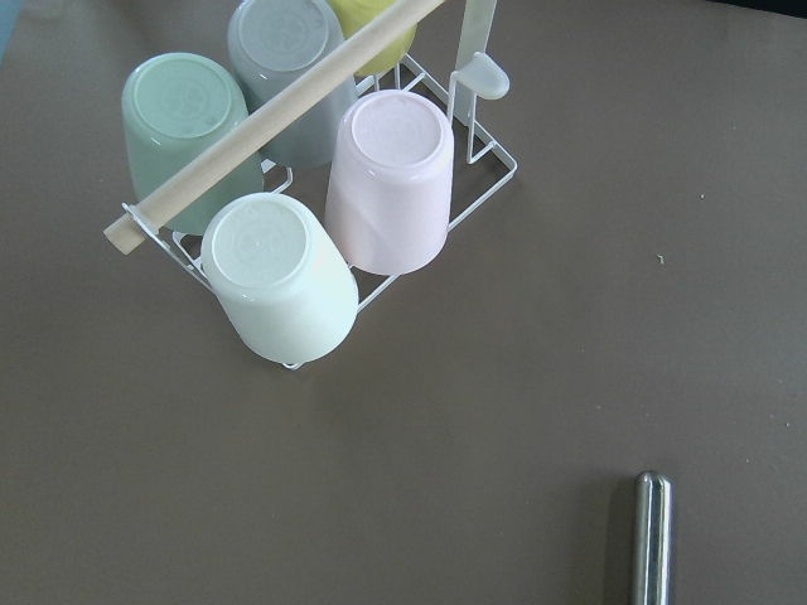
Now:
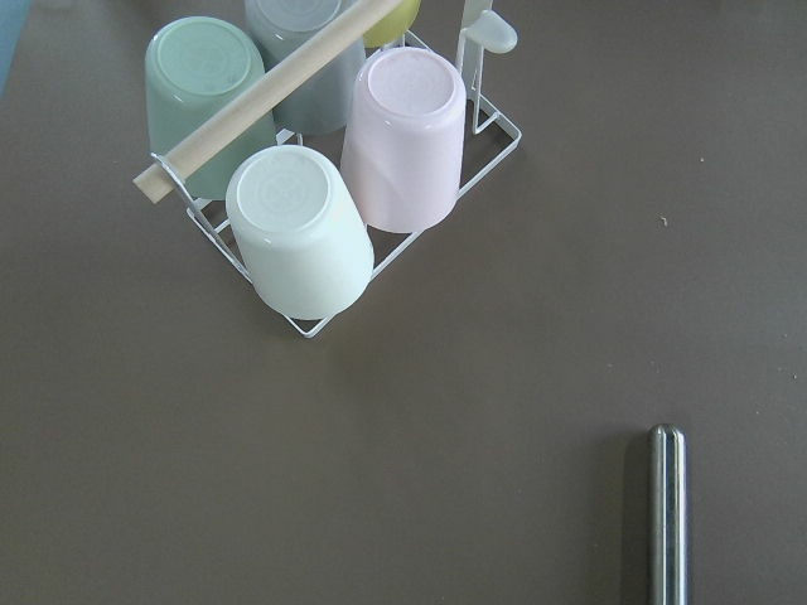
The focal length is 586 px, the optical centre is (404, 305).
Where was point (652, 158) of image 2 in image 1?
[651, 192]
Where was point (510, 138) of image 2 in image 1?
[506, 167]
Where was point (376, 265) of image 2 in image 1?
[363, 298]
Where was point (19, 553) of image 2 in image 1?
out of view
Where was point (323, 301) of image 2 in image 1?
[302, 350]
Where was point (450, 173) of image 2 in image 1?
[437, 221]
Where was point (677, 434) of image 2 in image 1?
[664, 482]
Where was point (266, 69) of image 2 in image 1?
[248, 111]
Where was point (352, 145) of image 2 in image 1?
[336, 190]
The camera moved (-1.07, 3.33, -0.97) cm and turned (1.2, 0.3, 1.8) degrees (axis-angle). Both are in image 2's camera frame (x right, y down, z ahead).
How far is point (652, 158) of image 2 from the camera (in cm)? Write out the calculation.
In image 1: (651, 192)
Lens distortion: small
Without the rotation = (651, 192) rotated by (-1.2, -0.3, -1.8) degrees = (643, 197)
Parallax in y = 197 − 158 = 39 px
Pixels from centre = 197 − 305 = -108 px
Depth = (focal length × move down − pixels from centre × move ahead) / parallax = (586 × 3.33 − (-108) × (-0.97)) / 39 = (1951.38 − 104.76) / 39 = 1846.62 / 39 = 47.3 cm
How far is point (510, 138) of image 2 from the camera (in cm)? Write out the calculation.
In image 1: (506, 167)
Lens distortion: small
Without the rotation = (506, 167) rotated by (-1.2, -0.3, -1.8) degrees = (498, 177)
Parallax in y = 177 − 138 = 39 px
Pixels from centre = 177 − 305 = -128 px
Depth = (focal length × move down − pixels from centre × move ahead) / parallax = (586 × 3.33 − (-128) × (-0.97)) / 39 = (1951.38 − 124.16) / 39 = 1827.22 / 39 = 46.9 cm
